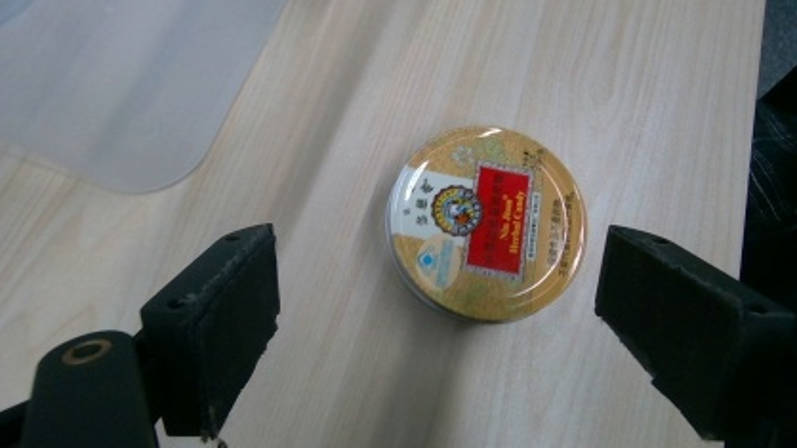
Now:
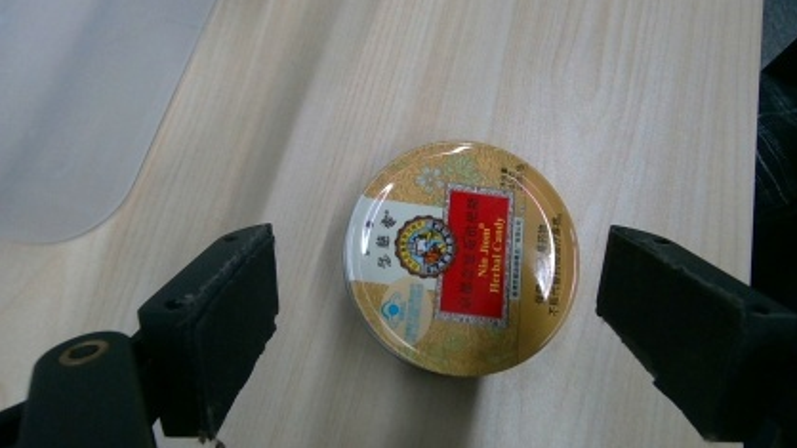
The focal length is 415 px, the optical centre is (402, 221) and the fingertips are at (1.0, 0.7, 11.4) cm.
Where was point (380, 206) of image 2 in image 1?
[420, 175]
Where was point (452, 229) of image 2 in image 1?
[480, 198]
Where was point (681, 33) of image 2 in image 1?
[687, 52]
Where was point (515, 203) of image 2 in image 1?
[535, 180]
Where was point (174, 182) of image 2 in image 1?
[242, 150]
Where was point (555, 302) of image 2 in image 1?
[565, 264]
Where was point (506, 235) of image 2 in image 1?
[525, 206]
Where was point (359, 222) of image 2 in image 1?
[402, 186]
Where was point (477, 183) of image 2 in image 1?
[503, 162]
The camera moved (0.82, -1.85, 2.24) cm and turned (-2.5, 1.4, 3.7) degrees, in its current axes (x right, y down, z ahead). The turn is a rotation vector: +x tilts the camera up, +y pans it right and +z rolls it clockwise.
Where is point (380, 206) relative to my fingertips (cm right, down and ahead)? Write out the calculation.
In image 1: (420, 175)
Lens distortion: small
With the camera's turn undone = (420, 175) rotated by (2.5, -1.4, -3.7) degrees = (406, 156)
Shift in y = 156 - 206 = -50 px
Pixels from centre = 156 - 221 = -65 px
Depth = (focal length × move down - pixels from centre × move ahead) / shift = (415 × (-1.85) - (-65) × 2.24) / (-50) = (-767.75 - (-145.6)) / (-50) = -622.15 / (-50) = 12.4 cm
Right of the camera = (x - centre x) × depth / focal length = (380 - 402) × 12.4 / 415 = -0.7 cm
Down from the camera = (y - centre y) × depth / focal length = (206 - 221) × 12.4 / 415 = -0.4 cm
Offset = (right, down, depth) - fingertips = (-0.7, -0.4, 12.4) - (1.0, 0.7, 11.4) = (-1.7, -1.1, 1.0) cm
Between the fingers? maybe
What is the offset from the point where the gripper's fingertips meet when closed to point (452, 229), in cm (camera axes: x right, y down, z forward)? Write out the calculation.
In image 1: (480, 198)
Lens distortion: small
With the camera's turn undone = (480, 198) rotated by (2.5, -1.4, -3.7) degrees = (468, 175)
Shift in y = 175 - 229 = -54 px
Pixels from centre = 175 - 221 = -46 px
Depth = (focal length × move down - pixels from centre × move ahead) / shift = (415 × (-1.85) - (-46) × 2.24) / (-54) = (-767.75 - (-103.04)) / (-54) = -664.71 / (-54) = 12.3 cm
Right of the camera = (x - centre x) × depth / focal length = (452 - 402) × 12.3 / 415 = 1.5 cm
Down from the camera = (y - centre y) × depth / focal length = (229 - 221) × 12.3 / 415 = 0.2 cm
Offset = (right, down, depth) - fingertips = (1.5, 0.2, 12.3) - (1.0, 0.7, 11.4) = (0.5, -0.5, 0.9) cm
Between the fingers? maybe
